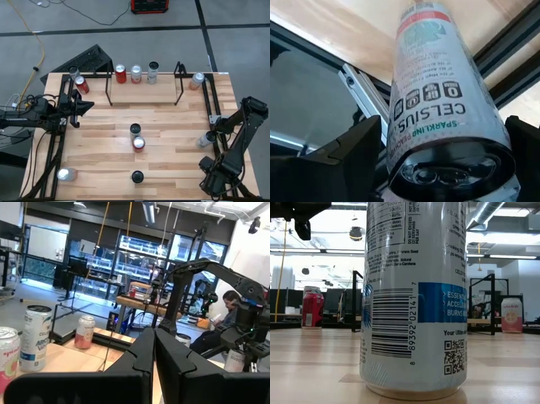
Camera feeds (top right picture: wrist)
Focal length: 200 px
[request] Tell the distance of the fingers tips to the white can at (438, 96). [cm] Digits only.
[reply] 3.0
